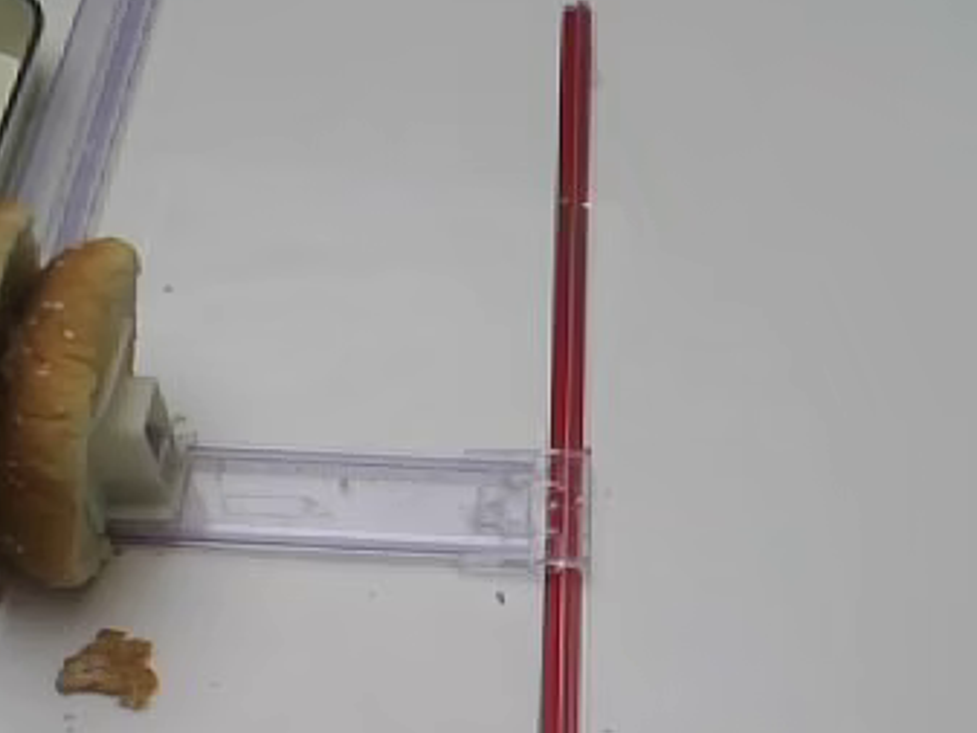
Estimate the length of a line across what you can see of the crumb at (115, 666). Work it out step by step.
Real size ≈ 2.3 cm
Endpoints: (69, 657), (155, 675)
Size in pixels = √((155 − 69)² + (675 − 657)²) = 88 px
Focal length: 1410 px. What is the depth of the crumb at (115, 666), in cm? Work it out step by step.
Depth = focal length × real size / size in pixels = 1410 × 2.3 / 88 = 36.9 cm
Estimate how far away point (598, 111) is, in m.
0.497
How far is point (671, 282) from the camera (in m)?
0.450
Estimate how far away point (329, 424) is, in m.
0.419
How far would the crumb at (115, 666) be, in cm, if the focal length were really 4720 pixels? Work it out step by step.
Depth = focal length × real size / size in pixels = 4720 × 2.3 / 88 = 123.4 cm
